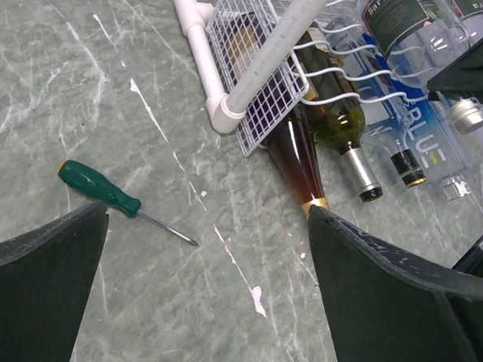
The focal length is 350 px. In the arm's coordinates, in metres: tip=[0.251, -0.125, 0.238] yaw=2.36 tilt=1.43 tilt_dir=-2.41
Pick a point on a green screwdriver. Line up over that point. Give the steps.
Green screwdriver: pixel (82, 178)
Where the gripper would land: (131, 299)
Error right in the image ≈ -0.067 m
Error up in the image ≈ 0.104 m
Image right, in the arm's axes = (cos(yaw), sin(yaw)) = (cos(2.36), sin(2.36)) = (-0.710, 0.704)
Image up, in the arm's axes = (-sin(yaw), cos(yaw)) = (-0.704, -0.710)
Move = error right * image right + error up * image up = -0.067 * (-0.710, 0.704) + 0.104 * (-0.704, -0.710) = (-0.026, -0.121) m
Target = tip + move = (0.251, -0.125) + (-0.026, -0.121) = (0.225, -0.246) m
Length of the move = sqrt((-0.026)^2 + (-0.121)^2) = 0.124 m
Already lined up (within 0.02 m)? 0.124 >= 0.02, so no
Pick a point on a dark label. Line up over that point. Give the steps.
Dark label: pixel (401, 9)
Where the gripper would land: (131, 299)
Error right in the image ≈ 0.257 m
Error up in the image ≈ 0.331 m
Image right, in the arm's axes = (cos(yaw), sin(yaw)) = (cos(2.36), sin(2.36)) = (-0.710, 0.704)
Image up, in the arm's axes = (-sin(yaw), cos(yaw)) = (-0.704, -0.710)
Move = error right * image right + error up * image up = 0.257 * (-0.710, 0.704) + 0.331 * (-0.704, -0.710) = (-0.415, -0.054) m
Target = tip + move = (0.251, -0.125) + (-0.415, -0.054) = (-0.164, -0.179) m
Length of the move = sqrt((-0.415)^2 + (-0.054)^2) = 0.418 m
Already lined up (within 0.02 m)? 0.418 >= 0.02, so no
